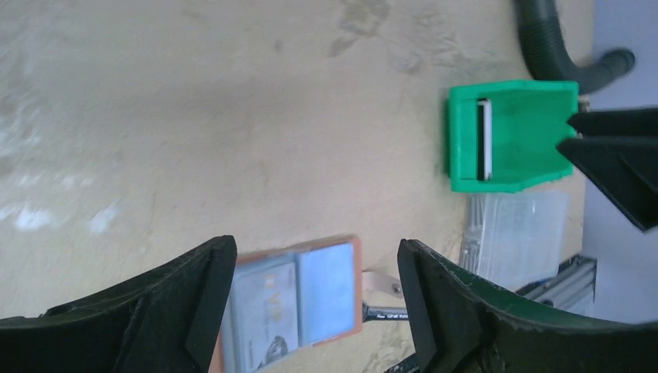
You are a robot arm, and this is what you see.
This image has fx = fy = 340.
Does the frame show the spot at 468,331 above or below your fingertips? below
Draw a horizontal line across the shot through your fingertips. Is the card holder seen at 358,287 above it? no
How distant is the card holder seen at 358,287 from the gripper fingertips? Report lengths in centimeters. 22.0
